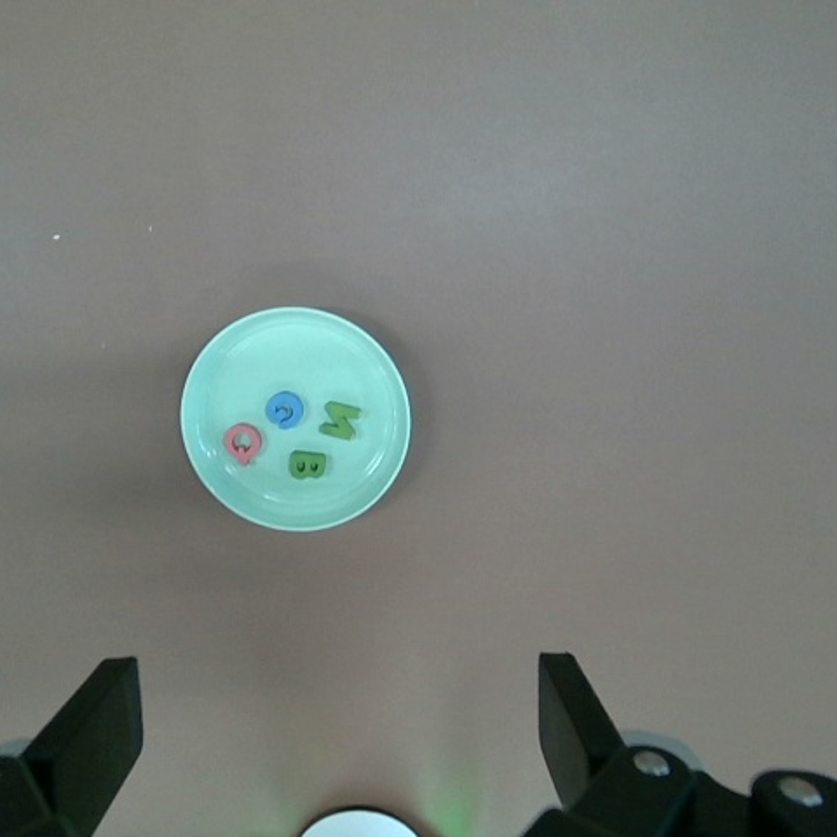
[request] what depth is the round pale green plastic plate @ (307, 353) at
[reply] 58.9 centimetres
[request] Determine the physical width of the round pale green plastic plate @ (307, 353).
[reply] 19.7 centimetres
